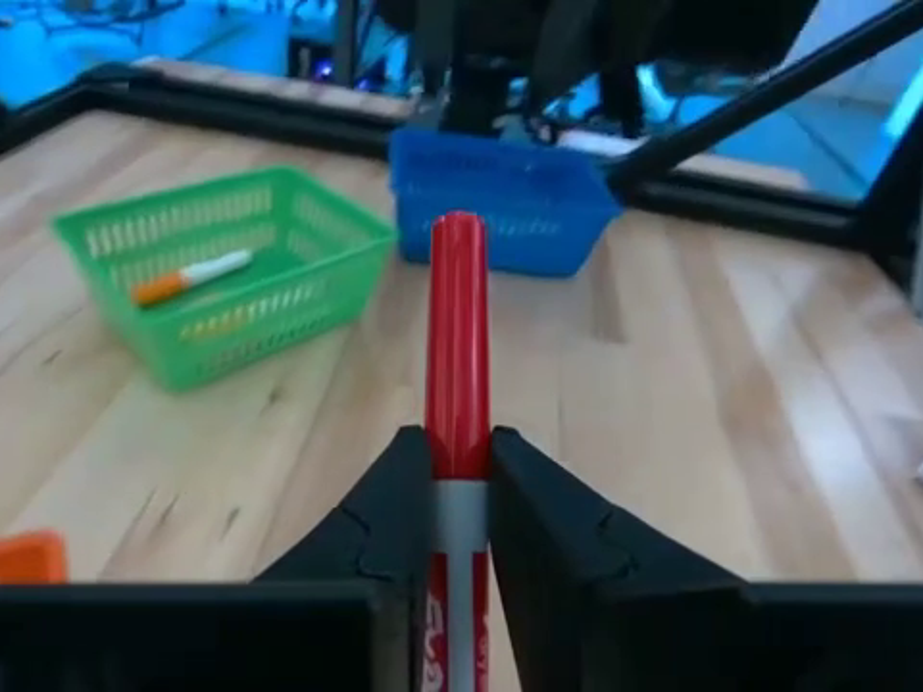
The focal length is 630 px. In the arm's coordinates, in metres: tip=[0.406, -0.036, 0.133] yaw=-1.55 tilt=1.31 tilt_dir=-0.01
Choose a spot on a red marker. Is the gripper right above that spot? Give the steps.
Red marker: pixel (456, 346)
Going straight down, the gripper lands at: (461, 460)
Gap right in the picture ≈ -0.003 m
Gap up in the picture ≈ 0.007 m
Picture right, in the arm's axes = (cos(yaw), sin(yaw)) = (cos(-1.55), sin(-1.55)) = (0.021, -1.000)
Picture up, in the arm's axes = (-sin(yaw), cos(yaw)) = (1.000, 0.021)
Move = gap right × picture right + gap up × picture up = -0.003 × (0.021, -1.000) + 0.007 × (1.000, 0.021) = (0.007, 0.003) m
New position = tip + move = (0.406, -0.036) + (0.007, 0.003) = (0.413, -0.033) m
Distance to move = √(0.007² + 0.003²) = 0.008 m
Lined up (within 0.02 m)? 0.008 < 0.02, so yes
